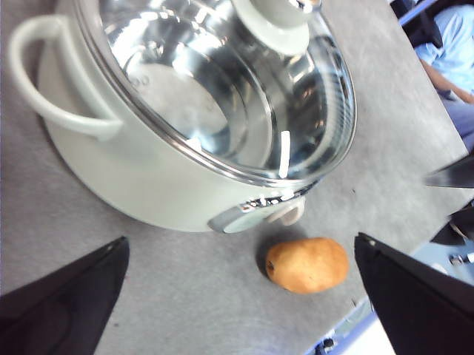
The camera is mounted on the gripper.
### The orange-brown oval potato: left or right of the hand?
right

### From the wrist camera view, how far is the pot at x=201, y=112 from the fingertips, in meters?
0.274 meters

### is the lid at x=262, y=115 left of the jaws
no

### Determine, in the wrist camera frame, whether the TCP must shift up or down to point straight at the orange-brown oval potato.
down

